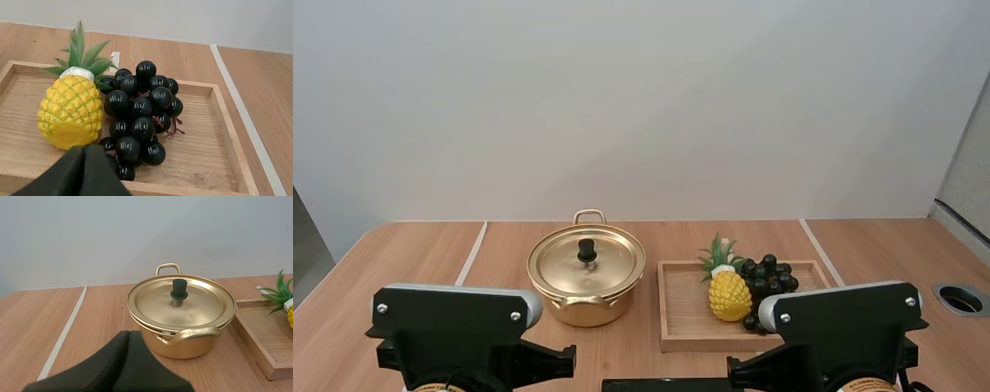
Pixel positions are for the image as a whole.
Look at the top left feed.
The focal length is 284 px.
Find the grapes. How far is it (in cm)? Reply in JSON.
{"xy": [139, 110], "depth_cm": 24.9}
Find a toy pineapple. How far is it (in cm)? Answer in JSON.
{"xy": [71, 109], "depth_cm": 23.3}
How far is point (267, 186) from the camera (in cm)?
26.4
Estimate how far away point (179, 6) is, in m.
0.455
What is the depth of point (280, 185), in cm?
26.7
